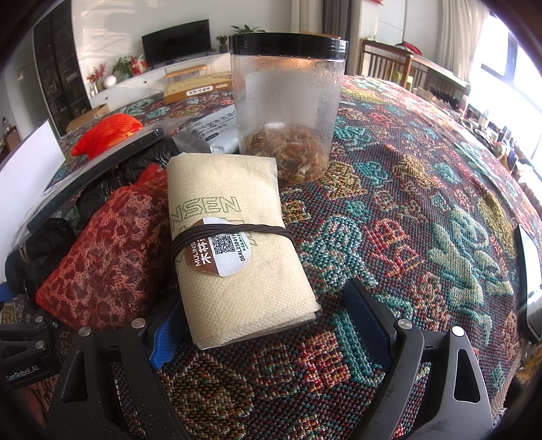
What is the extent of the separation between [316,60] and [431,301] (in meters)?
0.172

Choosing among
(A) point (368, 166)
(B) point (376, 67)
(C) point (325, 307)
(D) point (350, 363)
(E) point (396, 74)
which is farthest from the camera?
(B) point (376, 67)

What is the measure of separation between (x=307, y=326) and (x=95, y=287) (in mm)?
118

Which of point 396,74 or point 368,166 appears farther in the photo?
point 396,74

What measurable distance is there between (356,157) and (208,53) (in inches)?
113.36

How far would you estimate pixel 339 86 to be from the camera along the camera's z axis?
0.120 m

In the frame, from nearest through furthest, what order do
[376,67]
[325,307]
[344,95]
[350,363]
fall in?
[350,363] → [325,307] → [344,95] → [376,67]

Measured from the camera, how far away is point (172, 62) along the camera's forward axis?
74.39 inches

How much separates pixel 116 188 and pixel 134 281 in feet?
0.307

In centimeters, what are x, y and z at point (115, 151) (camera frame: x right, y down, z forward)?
(-12.7, -6.0, 13.3)

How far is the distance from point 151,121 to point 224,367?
0.368m

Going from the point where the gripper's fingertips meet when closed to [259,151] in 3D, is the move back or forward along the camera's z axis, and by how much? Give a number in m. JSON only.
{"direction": "forward", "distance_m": 0.027}

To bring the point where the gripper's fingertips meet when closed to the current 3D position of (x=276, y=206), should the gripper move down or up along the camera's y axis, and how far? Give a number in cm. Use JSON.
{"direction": "up", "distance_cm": 4.6}

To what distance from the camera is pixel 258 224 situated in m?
0.106

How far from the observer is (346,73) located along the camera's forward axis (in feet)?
6.336

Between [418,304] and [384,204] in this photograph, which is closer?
[418,304]

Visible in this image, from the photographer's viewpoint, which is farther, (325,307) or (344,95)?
(344,95)

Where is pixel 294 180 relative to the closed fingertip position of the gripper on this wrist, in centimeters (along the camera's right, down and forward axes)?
(2.1, -7.2, 4.1)

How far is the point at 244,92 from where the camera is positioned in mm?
122

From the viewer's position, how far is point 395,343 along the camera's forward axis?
0.060m

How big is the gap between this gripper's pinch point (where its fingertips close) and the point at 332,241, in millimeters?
50

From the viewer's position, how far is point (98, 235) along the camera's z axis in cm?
9.1

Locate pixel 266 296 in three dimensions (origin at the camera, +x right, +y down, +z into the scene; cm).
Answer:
(-0.1, 3.0, 8.4)

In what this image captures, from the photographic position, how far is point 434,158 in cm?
21.7

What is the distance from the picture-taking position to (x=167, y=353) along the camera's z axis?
7.0 centimetres

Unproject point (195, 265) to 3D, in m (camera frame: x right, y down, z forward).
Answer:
(-0.030, 0.017, 0.082)

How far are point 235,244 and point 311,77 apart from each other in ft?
0.354
